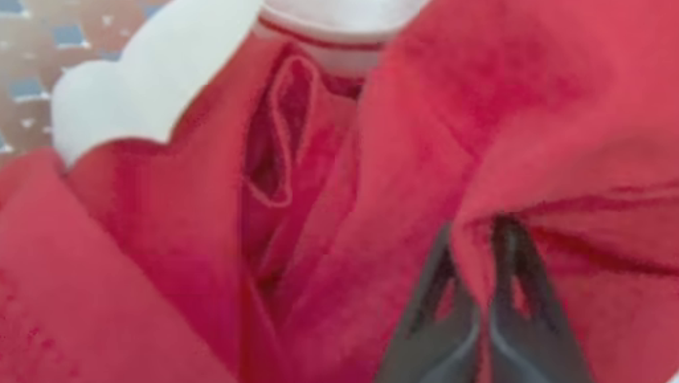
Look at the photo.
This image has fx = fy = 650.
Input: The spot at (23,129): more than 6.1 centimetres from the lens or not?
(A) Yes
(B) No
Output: (A) Yes
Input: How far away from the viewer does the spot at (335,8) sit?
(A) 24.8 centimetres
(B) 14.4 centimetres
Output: (B) 14.4 centimetres
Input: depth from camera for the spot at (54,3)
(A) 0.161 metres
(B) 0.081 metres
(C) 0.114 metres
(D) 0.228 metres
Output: (C) 0.114 metres
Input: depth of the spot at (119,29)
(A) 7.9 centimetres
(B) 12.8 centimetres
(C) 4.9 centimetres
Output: (B) 12.8 centimetres
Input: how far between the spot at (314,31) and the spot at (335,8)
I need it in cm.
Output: 0.7 centimetres.
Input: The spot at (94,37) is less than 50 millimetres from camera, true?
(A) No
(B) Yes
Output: (A) No
